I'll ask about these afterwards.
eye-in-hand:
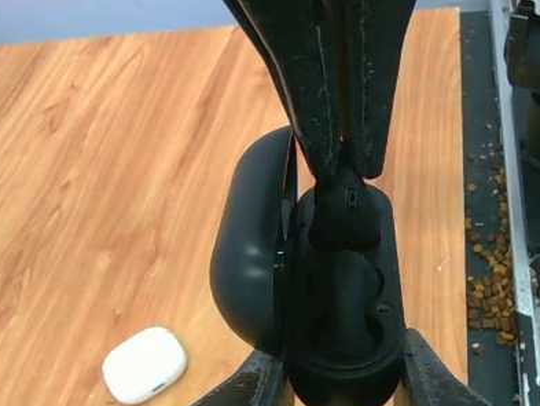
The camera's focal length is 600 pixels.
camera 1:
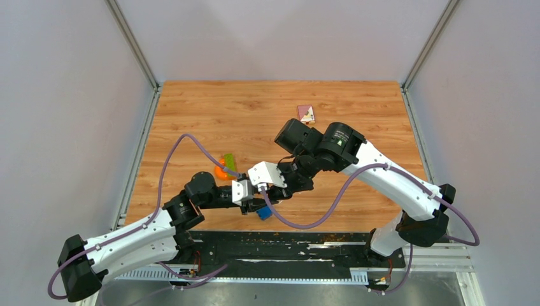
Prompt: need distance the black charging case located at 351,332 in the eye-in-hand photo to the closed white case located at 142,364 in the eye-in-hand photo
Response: About 0.317 metres.

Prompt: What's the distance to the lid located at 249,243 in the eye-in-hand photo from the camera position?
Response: About 0.109 metres.

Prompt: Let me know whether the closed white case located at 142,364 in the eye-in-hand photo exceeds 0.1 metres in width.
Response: No.

